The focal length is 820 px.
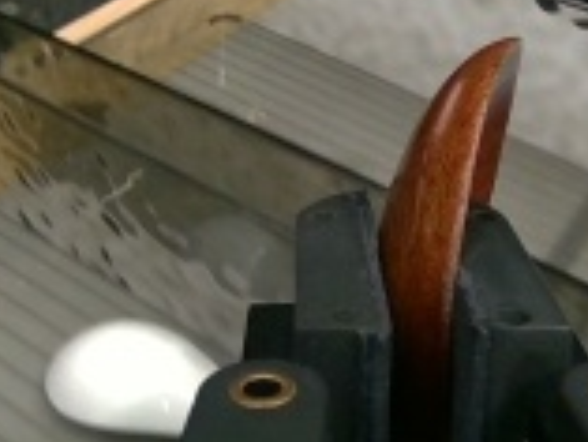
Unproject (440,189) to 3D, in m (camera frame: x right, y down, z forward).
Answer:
(0.017, -0.004, 0.093)

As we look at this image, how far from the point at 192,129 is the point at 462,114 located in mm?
185

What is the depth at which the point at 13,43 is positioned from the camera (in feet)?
1.02

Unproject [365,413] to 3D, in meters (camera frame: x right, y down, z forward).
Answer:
(0.007, 0.019, 0.080)

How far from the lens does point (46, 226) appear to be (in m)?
0.32

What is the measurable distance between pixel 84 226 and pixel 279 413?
240 mm

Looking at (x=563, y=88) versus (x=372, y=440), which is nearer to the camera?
(x=372, y=440)

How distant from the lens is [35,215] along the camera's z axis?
315 mm

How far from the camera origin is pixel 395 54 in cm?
39.8

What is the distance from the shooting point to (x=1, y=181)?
1.038 feet

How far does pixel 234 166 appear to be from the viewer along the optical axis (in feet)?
0.88

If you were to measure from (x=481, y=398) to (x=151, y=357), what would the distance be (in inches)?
7.72

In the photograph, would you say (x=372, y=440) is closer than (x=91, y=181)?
Yes

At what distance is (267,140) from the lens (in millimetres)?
254

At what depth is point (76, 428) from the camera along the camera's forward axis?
26.4 centimetres

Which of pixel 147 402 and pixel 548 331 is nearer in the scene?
pixel 548 331
